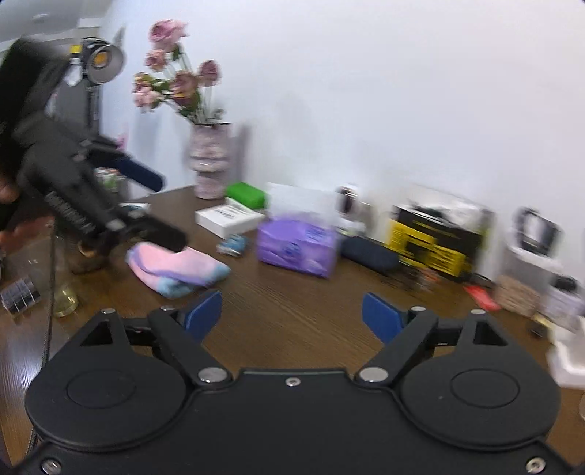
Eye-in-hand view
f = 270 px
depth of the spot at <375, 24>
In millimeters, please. 483 millimeters.
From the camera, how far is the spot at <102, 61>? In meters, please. 0.800 meters.
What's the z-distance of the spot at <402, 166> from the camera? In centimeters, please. 56.5 centimeters.
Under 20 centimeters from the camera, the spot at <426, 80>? No.
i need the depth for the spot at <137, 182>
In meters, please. 0.218 meters.
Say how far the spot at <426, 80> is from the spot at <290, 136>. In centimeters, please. 40.7 centimeters.
